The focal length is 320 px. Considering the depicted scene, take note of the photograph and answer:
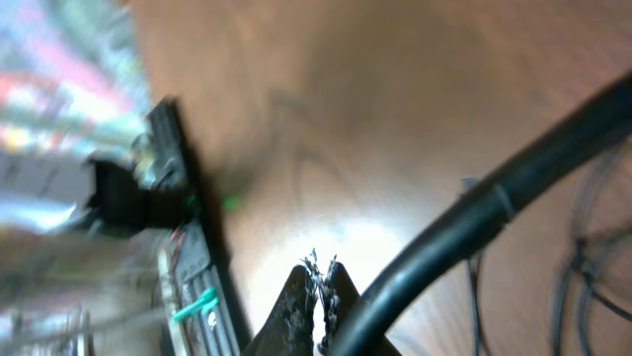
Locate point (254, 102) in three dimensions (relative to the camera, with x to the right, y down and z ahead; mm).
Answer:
(-82, -103, 447)

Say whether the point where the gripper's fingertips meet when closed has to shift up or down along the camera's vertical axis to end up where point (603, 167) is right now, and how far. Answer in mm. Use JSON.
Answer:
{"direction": "up", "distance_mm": 41}

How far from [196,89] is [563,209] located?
0.504m

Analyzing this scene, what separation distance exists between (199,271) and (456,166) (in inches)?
13.03

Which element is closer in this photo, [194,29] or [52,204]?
[52,204]

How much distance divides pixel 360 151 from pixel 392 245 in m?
0.104

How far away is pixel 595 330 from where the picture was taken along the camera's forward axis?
228mm

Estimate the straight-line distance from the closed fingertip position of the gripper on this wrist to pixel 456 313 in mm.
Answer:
235

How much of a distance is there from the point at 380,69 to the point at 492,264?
0.222 m

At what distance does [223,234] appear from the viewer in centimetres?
43.7

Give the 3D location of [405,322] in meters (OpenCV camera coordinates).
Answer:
(0.086, 0.136, 0.296)

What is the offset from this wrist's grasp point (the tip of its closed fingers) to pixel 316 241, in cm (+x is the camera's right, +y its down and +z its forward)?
(0.4, 3.8, 26.5)

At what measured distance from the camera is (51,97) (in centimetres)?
87.7

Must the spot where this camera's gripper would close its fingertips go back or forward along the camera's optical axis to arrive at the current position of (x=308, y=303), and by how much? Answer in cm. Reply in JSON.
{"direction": "back", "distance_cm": 2.5}

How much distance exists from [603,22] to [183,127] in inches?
20.60

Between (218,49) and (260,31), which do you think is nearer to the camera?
(260,31)

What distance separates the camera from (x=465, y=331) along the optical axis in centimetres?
26.9

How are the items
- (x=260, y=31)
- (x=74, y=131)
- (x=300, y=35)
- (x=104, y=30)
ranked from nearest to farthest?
(x=300, y=35) < (x=260, y=31) < (x=104, y=30) < (x=74, y=131)

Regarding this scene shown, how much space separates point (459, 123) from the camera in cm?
29.9

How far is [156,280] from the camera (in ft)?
5.653

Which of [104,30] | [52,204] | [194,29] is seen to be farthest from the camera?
[104,30]

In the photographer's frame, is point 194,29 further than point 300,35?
Yes

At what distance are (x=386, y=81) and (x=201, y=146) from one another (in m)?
0.295

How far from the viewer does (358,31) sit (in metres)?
0.374

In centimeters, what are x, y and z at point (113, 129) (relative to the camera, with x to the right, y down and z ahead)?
(-66.5, -15.7, 105.8)

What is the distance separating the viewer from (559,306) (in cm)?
24.0

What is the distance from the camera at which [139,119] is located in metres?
1.062
